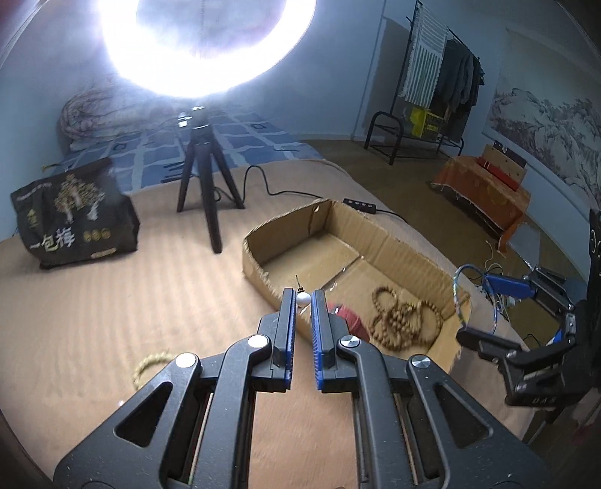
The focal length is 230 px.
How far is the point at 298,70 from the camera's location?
135.4 centimetres

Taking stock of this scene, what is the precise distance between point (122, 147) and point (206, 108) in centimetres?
64.5

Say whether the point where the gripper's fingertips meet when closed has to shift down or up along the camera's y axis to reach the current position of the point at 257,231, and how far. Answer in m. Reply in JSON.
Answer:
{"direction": "up", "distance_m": 0.041}

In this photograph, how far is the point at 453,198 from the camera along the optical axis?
1.415m

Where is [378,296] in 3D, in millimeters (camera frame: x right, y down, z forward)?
(103, 79, 290)

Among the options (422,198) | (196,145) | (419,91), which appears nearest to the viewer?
(196,145)

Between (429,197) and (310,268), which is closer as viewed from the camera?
(310,268)

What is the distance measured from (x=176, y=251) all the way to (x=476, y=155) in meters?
3.425

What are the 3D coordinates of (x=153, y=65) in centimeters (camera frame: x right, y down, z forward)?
(-17.3, -20.0, 17.0)

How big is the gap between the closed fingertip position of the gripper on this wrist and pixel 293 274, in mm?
168

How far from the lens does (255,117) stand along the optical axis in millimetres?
1022

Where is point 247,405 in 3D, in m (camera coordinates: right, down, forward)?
(-0.015, 0.047, 0.051)

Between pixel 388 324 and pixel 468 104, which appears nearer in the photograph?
pixel 388 324

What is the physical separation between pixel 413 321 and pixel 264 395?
195mm

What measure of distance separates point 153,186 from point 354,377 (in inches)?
20.71

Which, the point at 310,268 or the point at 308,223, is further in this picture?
the point at 308,223

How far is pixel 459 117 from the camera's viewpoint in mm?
1715

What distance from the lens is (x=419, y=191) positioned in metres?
1.400

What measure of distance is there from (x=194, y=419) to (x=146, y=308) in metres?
0.235

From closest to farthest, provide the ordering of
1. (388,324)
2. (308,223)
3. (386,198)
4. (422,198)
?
(388,324), (308,223), (386,198), (422,198)

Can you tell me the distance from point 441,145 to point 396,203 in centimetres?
227.2

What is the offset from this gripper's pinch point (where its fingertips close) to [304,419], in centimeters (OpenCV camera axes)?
(0.3, 13.7, 3.9)

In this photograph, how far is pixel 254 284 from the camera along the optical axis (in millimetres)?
273

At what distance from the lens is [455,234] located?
108.0 cm

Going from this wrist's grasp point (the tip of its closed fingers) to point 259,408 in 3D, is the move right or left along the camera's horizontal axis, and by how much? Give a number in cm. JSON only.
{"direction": "left", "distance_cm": 3.9}

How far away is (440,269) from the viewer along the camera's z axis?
0.262 m

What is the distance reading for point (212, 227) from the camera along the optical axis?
12.28 inches
